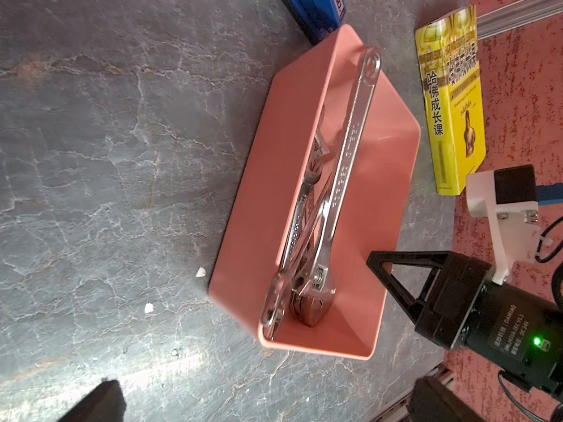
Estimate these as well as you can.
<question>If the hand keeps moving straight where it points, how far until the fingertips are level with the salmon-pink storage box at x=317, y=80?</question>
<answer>Around 7.2 in to go.</answer>
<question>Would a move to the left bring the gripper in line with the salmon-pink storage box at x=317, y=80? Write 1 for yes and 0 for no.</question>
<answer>0</answer>
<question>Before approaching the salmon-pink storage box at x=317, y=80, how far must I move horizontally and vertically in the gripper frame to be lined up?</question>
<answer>Move the gripper 1.5 in right and 3.0 in up.</answer>
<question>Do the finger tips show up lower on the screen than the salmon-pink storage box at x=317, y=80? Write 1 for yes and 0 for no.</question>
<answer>1.</answer>
